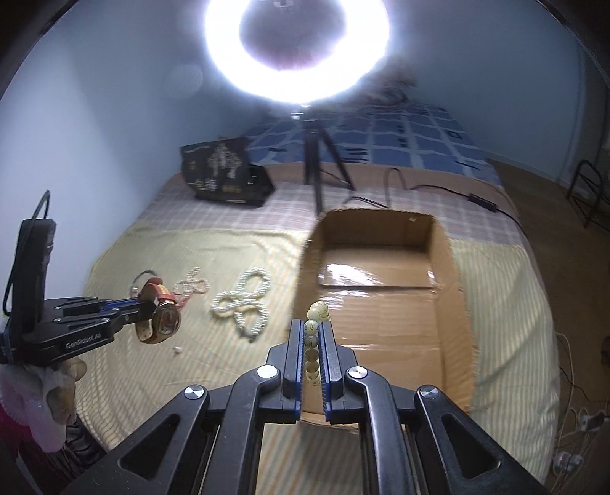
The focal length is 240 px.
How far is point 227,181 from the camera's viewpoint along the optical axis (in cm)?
45.7

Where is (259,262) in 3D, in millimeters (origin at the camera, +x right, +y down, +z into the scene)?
(-74, -4, 368)

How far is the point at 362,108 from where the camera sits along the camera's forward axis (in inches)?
35.59

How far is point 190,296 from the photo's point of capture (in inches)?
13.62

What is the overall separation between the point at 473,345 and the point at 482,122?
1709mm

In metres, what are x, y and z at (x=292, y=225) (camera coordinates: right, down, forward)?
(-0.024, -0.069, 0.416)

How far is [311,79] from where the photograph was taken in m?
0.275

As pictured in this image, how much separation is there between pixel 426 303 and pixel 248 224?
1.109 feet

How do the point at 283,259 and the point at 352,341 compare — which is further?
the point at 283,259

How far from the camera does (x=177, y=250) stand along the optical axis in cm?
42.5

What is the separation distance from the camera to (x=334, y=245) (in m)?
0.355

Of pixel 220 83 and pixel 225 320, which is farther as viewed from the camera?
pixel 220 83

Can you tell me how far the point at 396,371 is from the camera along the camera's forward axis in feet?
0.735

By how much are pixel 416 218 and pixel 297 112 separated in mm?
263

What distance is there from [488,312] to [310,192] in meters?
0.399

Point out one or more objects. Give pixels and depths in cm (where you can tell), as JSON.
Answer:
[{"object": "bed", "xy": [496, 289], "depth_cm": 25.6}, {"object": "glaring ring light", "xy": [297, 49]}]

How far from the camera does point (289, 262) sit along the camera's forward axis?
0.356 m

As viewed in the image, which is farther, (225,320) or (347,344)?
(225,320)
